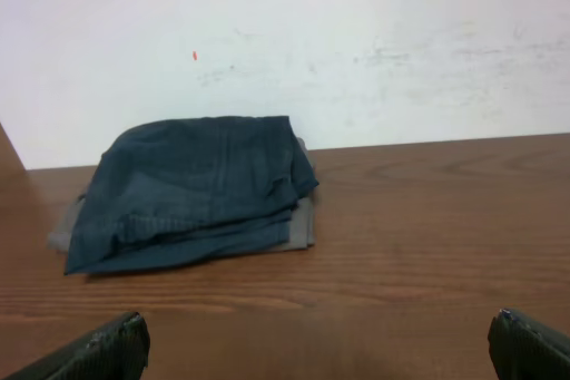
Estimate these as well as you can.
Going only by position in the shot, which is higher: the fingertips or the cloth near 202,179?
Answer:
In the shot, the cloth near 202,179 appears higher than the fingertips.
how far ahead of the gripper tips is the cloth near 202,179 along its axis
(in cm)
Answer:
Around 32.8cm forward.
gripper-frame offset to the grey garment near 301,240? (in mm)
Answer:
Shift 19mm to the left, 134mm down and 257mm forward.
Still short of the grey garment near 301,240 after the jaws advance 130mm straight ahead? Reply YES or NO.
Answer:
YES
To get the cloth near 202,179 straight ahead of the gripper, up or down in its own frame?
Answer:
In the tool frame, the vertical direction toward the cloth near 202,179 is down.
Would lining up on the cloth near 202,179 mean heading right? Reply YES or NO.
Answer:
NO
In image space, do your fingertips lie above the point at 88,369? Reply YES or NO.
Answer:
YES.
